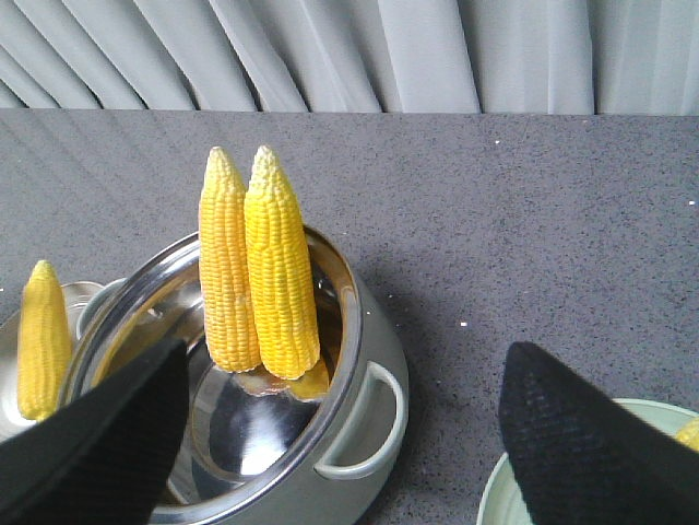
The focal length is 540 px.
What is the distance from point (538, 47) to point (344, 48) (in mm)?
219

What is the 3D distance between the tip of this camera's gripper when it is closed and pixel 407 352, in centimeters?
36.7

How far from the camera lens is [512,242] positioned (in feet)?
1.688

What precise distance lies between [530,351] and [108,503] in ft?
0.261

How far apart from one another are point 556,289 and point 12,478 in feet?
1.507

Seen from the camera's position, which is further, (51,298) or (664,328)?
(51,298)

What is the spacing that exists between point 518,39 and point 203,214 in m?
0.378

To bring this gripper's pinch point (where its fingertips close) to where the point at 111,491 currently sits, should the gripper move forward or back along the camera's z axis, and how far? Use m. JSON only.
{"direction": "back", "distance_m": 0.039}

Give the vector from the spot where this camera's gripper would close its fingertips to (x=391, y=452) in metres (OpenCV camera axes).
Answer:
(0.024, 0.087, 0.186)

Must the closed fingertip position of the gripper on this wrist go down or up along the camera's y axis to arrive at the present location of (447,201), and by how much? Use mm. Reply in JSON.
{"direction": "up", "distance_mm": 76}

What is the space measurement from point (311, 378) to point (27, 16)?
769 millimetres

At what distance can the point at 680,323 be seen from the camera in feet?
1.360

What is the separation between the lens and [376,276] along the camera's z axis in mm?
542

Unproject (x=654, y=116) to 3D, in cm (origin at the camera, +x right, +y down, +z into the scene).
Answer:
(31.0, -13.1, 55.2)

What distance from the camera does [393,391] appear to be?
1.056ft

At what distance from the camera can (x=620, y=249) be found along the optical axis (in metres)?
0.471

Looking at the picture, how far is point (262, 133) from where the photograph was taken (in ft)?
2.529

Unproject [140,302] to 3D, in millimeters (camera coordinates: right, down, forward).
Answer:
(-173, 48, 449)

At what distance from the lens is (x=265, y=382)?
44.7cm

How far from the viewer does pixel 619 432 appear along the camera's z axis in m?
0.081

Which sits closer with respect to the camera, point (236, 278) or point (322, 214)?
point (236, 278)

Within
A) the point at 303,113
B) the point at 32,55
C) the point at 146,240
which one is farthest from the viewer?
the point at 32,55

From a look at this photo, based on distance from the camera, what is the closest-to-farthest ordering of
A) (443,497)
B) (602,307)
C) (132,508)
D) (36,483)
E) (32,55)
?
(36,483)
(132,508)
(443,497)
(602,307)
(32,55)

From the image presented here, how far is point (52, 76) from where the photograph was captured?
967mm

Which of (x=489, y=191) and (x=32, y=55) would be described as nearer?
(x=489, y=191)

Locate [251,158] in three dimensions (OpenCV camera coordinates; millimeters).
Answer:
(-134, -120, 742)

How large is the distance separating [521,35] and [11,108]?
106.3 centimetres
